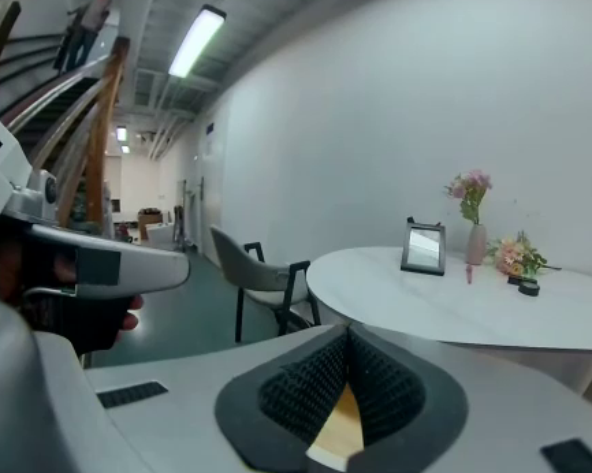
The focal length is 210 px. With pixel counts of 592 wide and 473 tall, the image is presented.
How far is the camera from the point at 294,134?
4.499 ft

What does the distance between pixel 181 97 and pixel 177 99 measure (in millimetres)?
100

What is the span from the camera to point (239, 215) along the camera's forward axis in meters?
2.10

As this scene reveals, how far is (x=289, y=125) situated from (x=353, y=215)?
0.88m

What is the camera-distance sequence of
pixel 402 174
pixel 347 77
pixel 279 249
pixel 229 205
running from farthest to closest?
1. pixel 229 205
2. pixel 279 249
3. pixel 347 77
4. pixel 402 174

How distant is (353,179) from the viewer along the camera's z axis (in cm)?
101.7

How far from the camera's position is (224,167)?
7.914ft

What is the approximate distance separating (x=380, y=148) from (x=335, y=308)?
0.83m

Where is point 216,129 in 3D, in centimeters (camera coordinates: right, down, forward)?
(-115.1, -144.3, 268.1)

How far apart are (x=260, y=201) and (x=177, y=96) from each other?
9.977ft

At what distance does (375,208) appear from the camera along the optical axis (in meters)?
0.93

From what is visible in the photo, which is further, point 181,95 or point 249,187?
point 181,95

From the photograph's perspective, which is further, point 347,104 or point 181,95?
point 181,95

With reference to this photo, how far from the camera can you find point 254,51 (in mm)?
1901

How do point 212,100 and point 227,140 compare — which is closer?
point 227,140

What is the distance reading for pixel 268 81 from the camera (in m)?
1.64

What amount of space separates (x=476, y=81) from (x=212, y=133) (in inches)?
123.21

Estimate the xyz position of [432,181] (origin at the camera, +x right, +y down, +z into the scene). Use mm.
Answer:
(553, -227, 706)

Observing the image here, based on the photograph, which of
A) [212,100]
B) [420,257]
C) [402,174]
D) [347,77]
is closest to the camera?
[420,257]

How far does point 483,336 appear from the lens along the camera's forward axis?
0.21 metres

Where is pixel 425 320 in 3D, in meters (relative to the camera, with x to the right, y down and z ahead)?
(0.202, 0.142, 0.280)

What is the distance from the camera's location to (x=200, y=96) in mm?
3256

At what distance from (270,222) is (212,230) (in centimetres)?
72.4
